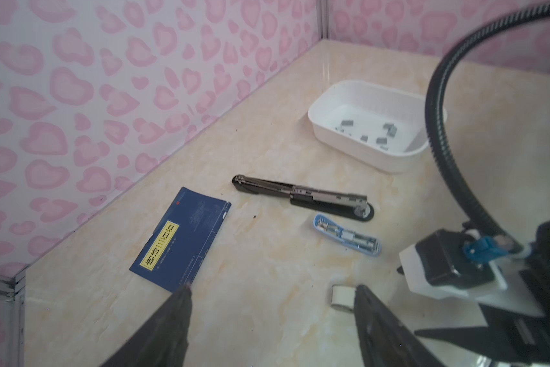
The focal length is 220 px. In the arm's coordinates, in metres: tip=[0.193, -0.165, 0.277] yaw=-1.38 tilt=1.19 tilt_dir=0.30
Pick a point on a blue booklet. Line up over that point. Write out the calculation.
Blue booklet: pixel (172, 255)
Spot straight below the gripper: (317, 348)
Offset right in the image ≈ -0.259 m
Offset up in the image ≈ 0.143 m
Image right, in the arm's axes = (cos(yaw), sin(yaw)) = (cos(-1.38), sin(-1.38)) = (0.190, -0.982)
Image up, in the arm's axes = (-sin(yaw), cos(yaw)) = (0.982, 0.190)
Move = offset right × image right + offset up × image up = -0.259 × (0.190, -0.982) + 0.143 × (0.982, 0.190) = (0.091, 0.282) m
Target = tip + move = (0.193, -0.165) + (0.091, 0.282) = (0.284, 0.117) m
Distance to move = √(0.091² + 0.282²) = 0.296 m
Lined up to begin with (within 0.02 m)? 0.296 ≥ 0.02, so no
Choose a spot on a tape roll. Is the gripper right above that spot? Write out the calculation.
Tape roll: pixel (344, 293)
Spot straight below the gripper: (317, 348)
Offset right in the image ≈ 0.046 m
Offset up in the image ≈ 0.053 m
Image right, in the arm's axes = (cos(yaw), sin(yaw)) = (cos(-1.38), sin(-1.38)) = (0.190, -0.982)
Image up, in the arm's axes = (-sin(yaw), cos(yaw)) = (0.982, 0.190)
Move = offset right × image right + offset up × image up = 0.046 × (0.190, -0.982) + 0.053 × (0.982, 0.190) = (0.061, -0.035) m
Target = tip + move = (0.193, -0.165) + (0.061, -0.035) = (0.254, -0.200) m
Distance to move = √(0.061² + (-0.035)²) = 0.070 m
Lined up (within 0.02 m)? 0.070 ≥ 0.02, so no
